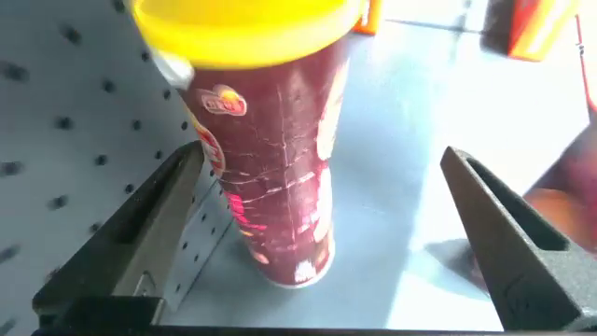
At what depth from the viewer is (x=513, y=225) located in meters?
0.09

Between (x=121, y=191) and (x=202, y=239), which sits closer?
(x=121, y=191)

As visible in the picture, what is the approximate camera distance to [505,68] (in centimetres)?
39.7

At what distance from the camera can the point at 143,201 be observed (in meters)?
0.09

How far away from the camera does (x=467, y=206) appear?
0.355 feet

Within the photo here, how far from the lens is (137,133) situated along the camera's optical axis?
155 mm

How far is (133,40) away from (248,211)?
0.311 feet

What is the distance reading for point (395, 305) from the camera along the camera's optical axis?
223 mm

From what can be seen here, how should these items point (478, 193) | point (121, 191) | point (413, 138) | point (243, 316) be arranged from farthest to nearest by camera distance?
point (413, 138)
point (243, 316)
point (121, 191)
point (478, 193)

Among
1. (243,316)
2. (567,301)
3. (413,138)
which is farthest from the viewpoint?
(413,138)

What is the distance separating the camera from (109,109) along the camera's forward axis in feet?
0.45

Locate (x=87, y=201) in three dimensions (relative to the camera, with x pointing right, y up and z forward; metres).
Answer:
(-0.097, -0.013, 0.139)

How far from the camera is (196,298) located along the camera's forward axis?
0.23 meters

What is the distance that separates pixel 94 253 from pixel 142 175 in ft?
0.32

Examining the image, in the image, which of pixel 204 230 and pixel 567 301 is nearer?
pixel 567 301

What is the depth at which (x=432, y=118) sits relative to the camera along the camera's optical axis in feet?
1.14

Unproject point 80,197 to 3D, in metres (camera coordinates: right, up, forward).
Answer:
(-0.097, -0.011, 0.135)

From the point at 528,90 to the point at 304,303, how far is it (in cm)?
36.7

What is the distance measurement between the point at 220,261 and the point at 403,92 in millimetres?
288

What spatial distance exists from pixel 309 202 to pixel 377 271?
131mm

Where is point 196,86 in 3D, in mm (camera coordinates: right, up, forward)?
(-29, 24, 87)

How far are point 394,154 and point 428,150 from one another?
3.6cm

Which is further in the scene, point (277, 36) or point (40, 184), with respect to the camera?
point (40, 184)
